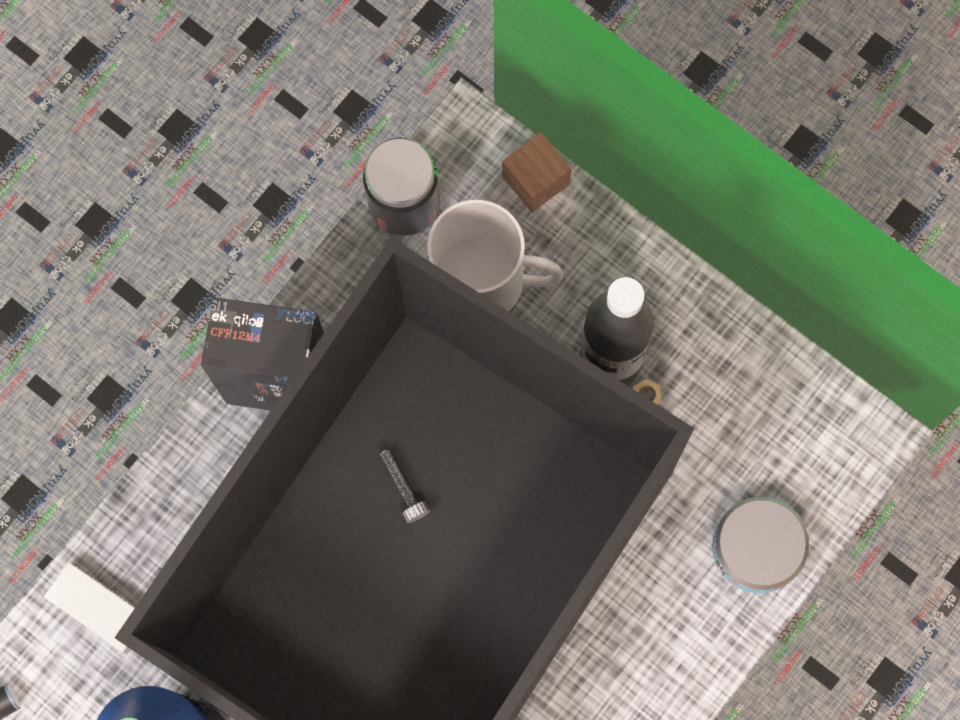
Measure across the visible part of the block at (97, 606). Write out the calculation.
True size ≈ 3.8 cm
Endpoints: (85, 625), (109, 590)
Size in pixels = √((109 - 85)² + (625 - 590)²) = 42 px
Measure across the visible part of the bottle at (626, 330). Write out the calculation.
True size ≈ 5.9 cm
Endpoints: (585, 318), (650, 338)
Size in pixels = √((650 - 585)² + (338 - 318)²) = 68 px
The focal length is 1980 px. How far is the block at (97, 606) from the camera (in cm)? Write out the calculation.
Distance = focal length · true size / size in pixels = 1980 · 3.8 / 42 = 179.1 cm
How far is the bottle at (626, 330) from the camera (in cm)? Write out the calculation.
Distance = focal length · true size / size in pixels = 1980 · 5.9 / 68 = 171.8 cm
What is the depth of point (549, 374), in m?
1.719
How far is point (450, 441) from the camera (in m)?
1.841
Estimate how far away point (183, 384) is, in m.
2.819
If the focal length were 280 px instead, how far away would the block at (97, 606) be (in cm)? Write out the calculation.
Distance = focal length · true size / size in pixels = 280 · 3.8 / 42 = 25.3 cm
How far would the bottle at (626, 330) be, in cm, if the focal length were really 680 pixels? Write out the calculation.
Distance = focal length · true size / size in pixels = 680 · 5.9 / 68 = 59.0 cm
